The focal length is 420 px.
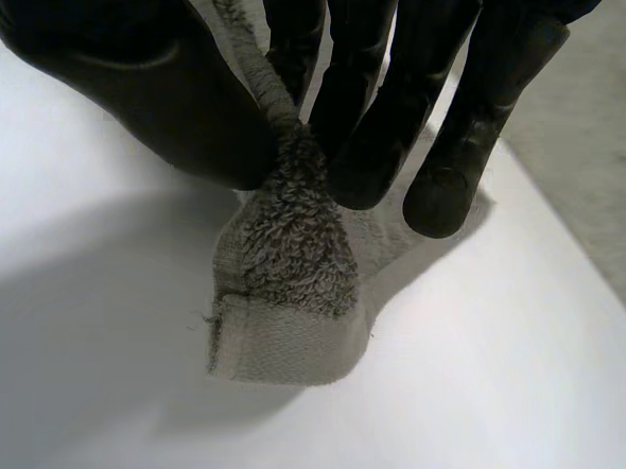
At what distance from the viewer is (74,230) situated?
158mm

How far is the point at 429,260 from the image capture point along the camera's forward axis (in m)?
0.307

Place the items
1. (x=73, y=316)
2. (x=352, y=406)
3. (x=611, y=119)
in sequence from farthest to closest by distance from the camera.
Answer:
(x=611, y=119)
(x=352, y=406)
(x=73, y=316)

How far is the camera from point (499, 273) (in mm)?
381

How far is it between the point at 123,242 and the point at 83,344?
0.139 feet

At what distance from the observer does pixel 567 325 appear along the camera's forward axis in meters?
0.432

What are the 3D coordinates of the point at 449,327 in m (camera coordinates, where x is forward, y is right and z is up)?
(0.286, 0.093, -0.063)

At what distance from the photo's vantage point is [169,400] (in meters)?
0.154

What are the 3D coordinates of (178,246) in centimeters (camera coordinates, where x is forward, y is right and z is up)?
(18.0, -5.8, -0.5)

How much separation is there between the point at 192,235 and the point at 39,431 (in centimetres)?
9.1

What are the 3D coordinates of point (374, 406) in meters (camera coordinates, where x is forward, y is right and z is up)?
(0.213, 0.031, -0.088)

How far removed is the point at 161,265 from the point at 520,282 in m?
0.350

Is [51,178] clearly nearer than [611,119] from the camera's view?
Yes

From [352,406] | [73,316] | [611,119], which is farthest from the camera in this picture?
[611,119]

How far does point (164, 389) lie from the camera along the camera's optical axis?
0.506 ft

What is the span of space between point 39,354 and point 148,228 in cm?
6.2

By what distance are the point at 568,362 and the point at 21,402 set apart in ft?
1.393

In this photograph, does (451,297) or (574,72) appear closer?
(451,297)

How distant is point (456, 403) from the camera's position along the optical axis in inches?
10.10

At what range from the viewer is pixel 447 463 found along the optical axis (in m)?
0.229

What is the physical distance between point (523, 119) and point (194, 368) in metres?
0.609

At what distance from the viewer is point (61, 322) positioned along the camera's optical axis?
0.142 meters

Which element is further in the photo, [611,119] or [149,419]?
[611,119]
